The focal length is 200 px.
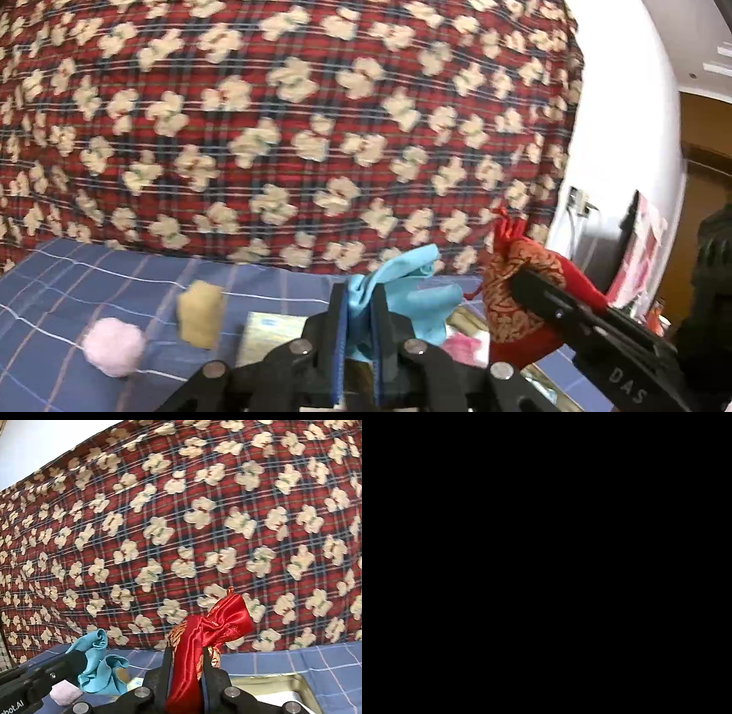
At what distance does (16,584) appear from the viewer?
72.4 cm

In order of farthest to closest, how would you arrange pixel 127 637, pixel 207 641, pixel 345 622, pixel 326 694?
pixel 127 637
pixel 345 622
pixel 326 694
pixel 207 641

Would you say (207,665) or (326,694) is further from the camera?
(326,694)

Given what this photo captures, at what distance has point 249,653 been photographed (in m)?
0.459

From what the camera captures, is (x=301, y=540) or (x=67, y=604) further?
(x=67, y=604)

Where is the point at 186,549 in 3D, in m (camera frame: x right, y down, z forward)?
(0.013, -0.040, 0.476)

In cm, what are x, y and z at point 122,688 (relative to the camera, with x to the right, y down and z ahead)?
(-4.6, 9.2, 13.0)

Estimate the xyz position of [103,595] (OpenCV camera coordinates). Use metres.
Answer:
(-0.222, 0.075, 0.543)

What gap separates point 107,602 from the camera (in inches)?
21.42

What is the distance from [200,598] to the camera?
483 millimetres

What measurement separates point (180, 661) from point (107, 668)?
73 millimetres

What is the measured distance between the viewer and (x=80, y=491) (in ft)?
1.858

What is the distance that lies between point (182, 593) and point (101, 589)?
0.783 feet

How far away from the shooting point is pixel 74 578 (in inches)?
22.25

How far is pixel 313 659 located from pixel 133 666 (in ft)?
1.485

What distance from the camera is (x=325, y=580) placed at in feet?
1.327

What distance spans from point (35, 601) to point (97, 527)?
49.4 centimetres

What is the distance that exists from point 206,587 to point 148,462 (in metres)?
0.379

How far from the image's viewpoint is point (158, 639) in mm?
526

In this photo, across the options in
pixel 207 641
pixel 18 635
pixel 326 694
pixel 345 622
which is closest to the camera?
pixel 207 641

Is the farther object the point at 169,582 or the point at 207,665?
the point at 169,582

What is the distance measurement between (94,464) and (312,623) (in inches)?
29.92

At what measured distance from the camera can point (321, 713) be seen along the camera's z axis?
0.155 m
